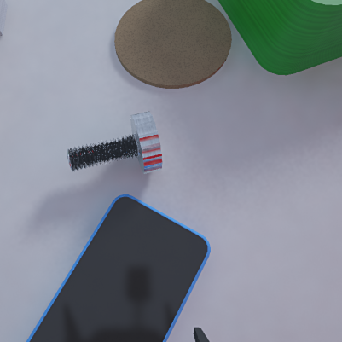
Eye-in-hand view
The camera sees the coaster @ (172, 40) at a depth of 240 millimeters.
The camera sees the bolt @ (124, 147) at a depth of 183 millimeters.
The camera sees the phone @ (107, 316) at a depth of 161 millimeters.
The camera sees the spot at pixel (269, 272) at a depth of 189 millimeters.
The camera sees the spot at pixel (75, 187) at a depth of 194 millimeters.
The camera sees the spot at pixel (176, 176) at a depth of 205 millimeters.
